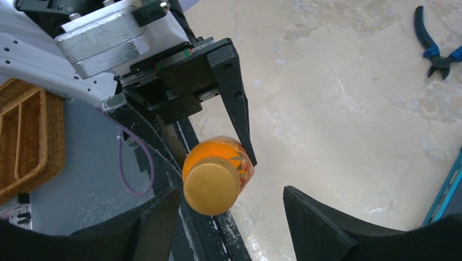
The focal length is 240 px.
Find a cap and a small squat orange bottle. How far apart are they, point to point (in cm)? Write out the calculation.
Cap: at (212, 183), depth ~ 16.5 cm
Small squat orange bottle: at (217, 167), depth ~ 16.4 cm
Gap across the image ~ 1.2 cm
Depth gap = 16.5 - 16.4 = 0.1 cm
Total distance = sqrt(gap across the image**2 + depth gap**2) = sqrt(1.2**2 + 0.1**2) = 1.2 cm
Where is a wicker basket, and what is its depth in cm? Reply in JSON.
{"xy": [32, 149], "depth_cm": 69.4}
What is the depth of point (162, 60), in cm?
17.8
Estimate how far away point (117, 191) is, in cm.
57.5
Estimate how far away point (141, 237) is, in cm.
8.1
